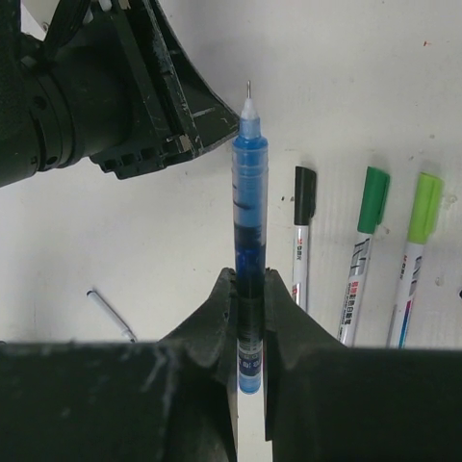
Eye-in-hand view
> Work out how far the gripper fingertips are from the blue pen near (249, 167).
Around 6.4 cm
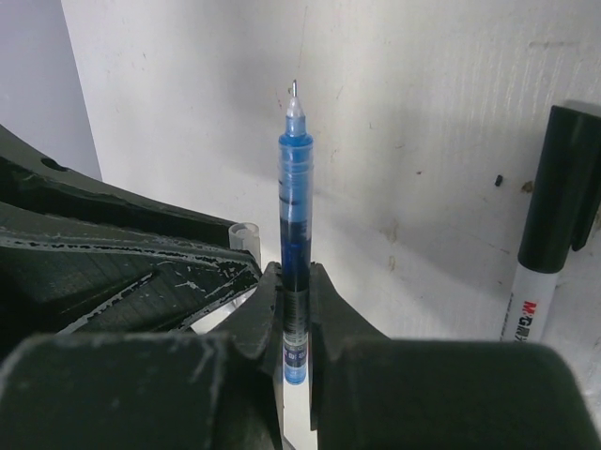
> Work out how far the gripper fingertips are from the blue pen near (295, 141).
Around 6.9 cm
